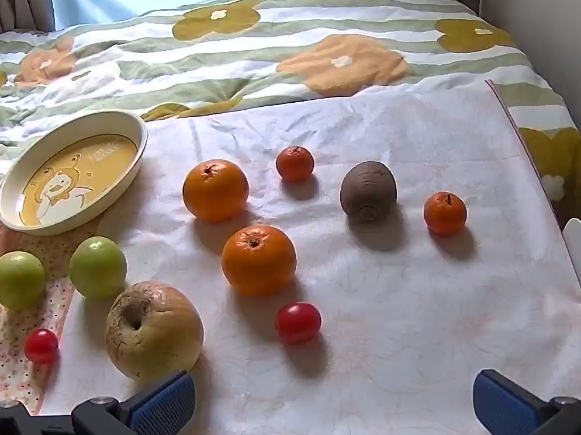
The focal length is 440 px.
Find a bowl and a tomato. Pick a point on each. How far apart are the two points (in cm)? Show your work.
Bowl: at (76, 171), depth: about 44.8 cm
Tomato: at (297, 321), depth: about 30.9 cm
Gap in the image plane: about 32.1 cm
Depth gap = 44.8 - 30.9 = 13.9 cm
Distance = sqrt(gap in the image plane^2 + depth gap^2) = sqrt(32.1^2 + 13.9^2) = 35.0 cm
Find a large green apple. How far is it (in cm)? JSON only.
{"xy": [99, 263], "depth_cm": 32.3}
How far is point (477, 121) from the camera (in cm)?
46.8
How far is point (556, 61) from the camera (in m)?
0.977
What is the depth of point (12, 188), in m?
0.418
